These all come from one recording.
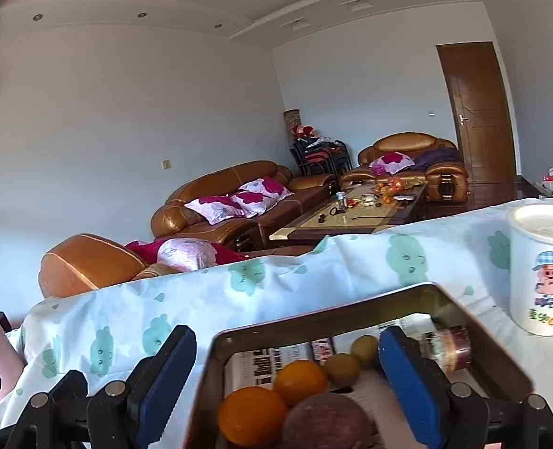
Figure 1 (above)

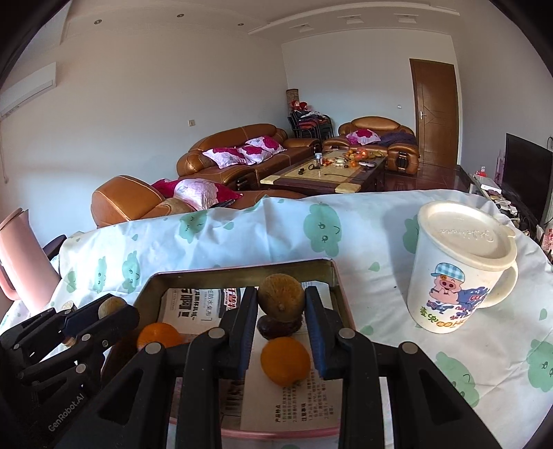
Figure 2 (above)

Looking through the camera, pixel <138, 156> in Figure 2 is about 1.94 m away.
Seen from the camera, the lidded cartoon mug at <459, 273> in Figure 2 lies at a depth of 0.10 m.
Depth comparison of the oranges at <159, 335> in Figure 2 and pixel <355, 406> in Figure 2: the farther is the oranges at <159, 335> in Figure 2.
